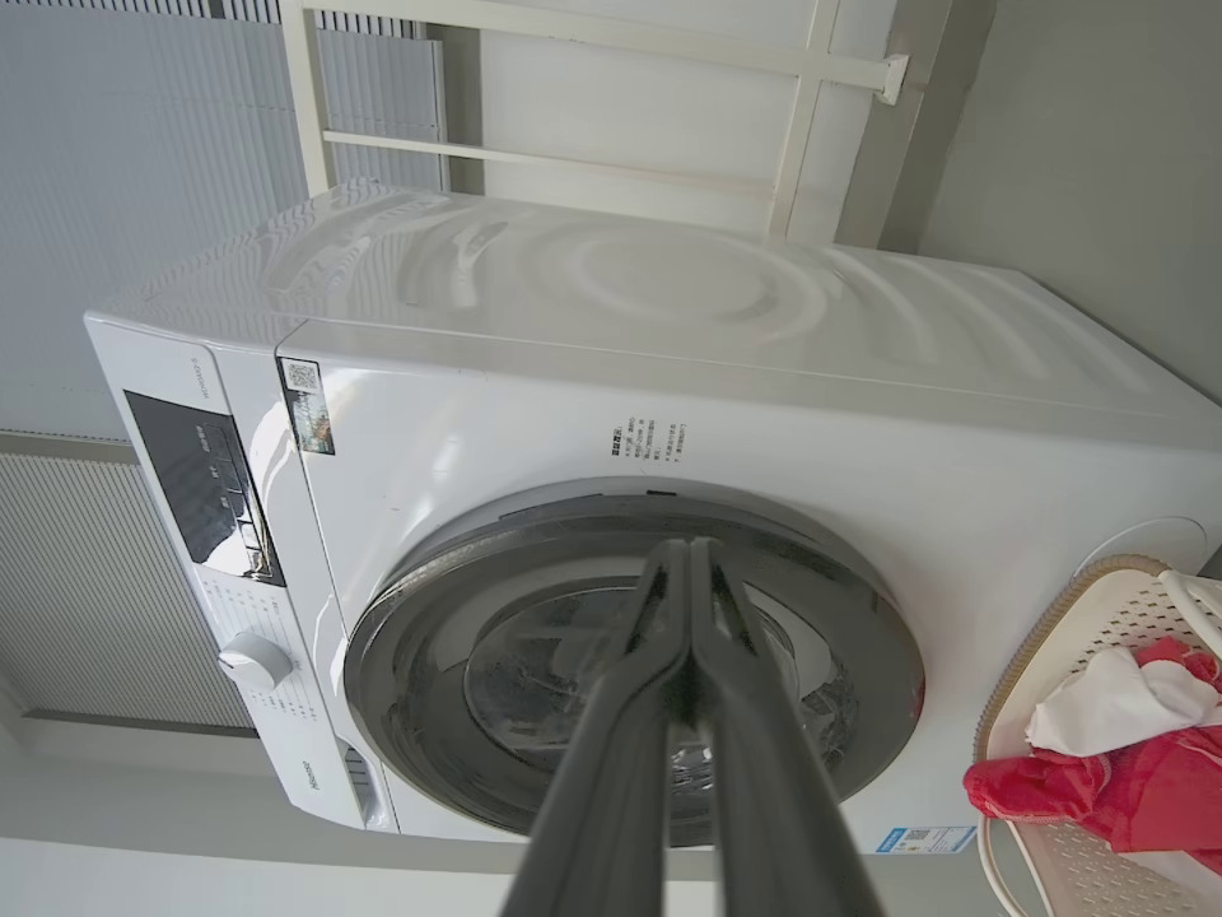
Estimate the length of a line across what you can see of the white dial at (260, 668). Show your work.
Actual size ≈ 5.4 cm
Opposite edges: (231, 639), (276, 684)
Apparent size = sqrt((276 - 231)^2 + (684 - 639)^2) = 64 px
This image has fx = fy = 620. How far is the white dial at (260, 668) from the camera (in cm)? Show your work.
Distance from the camera = focal length * actual size / apparent size = 620 * 5.4 / 64 = 52.3 cm
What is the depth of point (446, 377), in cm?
39.4
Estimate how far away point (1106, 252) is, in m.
0.701
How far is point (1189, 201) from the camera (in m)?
0.589
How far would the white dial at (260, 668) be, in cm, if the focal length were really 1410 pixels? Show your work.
Distance from the camera = focal length * actual size / apparent size = 1410 * 5.4 / 64 = 119.0 cm
